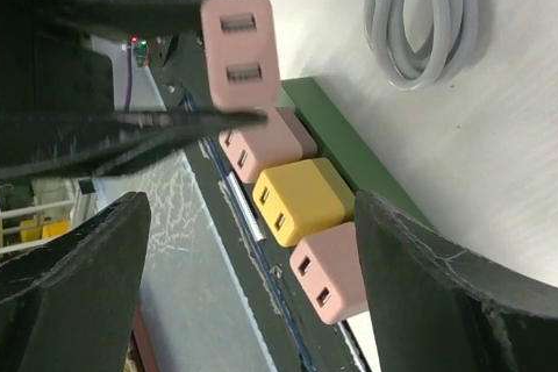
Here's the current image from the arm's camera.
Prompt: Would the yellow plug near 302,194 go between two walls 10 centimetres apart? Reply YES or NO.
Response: YES

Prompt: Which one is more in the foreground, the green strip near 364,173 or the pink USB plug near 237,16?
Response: The pink USB plug, by the look of it.

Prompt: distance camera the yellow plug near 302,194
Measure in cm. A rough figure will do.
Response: The yellow plug near 302,194 sits about 27 centimetres away.

